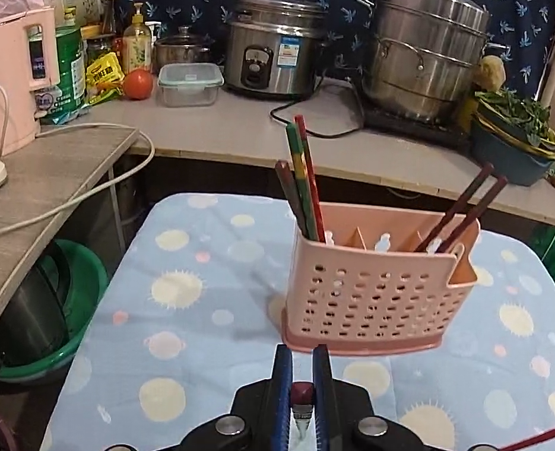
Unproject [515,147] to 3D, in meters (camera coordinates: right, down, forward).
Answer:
(0.509, -0.182, 0.658)

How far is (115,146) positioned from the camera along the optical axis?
563mm

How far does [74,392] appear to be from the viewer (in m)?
0.292

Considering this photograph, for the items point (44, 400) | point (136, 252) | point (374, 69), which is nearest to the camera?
point (136, 252)

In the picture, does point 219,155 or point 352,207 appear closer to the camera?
point 352,207

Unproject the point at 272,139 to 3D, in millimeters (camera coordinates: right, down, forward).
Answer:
(-11, -167, 696)

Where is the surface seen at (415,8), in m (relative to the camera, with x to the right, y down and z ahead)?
(0.284, -0.478, 0.646)

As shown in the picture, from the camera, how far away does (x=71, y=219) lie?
696mm

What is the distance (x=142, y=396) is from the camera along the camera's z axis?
303 mm

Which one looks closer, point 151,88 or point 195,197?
point 195,197

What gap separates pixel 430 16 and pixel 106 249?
86.0 centimetres

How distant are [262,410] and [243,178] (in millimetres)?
641

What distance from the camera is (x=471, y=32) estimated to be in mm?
640

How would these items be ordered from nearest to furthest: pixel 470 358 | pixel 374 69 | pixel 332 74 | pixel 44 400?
pixel 470 358, pixel 44 400, pixel 374 69, pixel 332 74

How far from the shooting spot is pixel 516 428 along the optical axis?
28.6 cm

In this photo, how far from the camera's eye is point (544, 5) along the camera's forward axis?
2.601 feet

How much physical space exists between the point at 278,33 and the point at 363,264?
2.233 ft

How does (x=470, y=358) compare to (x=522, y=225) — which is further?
(x=522, y=225)

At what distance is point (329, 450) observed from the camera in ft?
0.228

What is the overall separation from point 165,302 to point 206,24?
0.993 m

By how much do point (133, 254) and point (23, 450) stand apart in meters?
0.387

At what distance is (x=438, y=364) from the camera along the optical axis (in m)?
0.358

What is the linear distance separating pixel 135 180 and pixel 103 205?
129mm
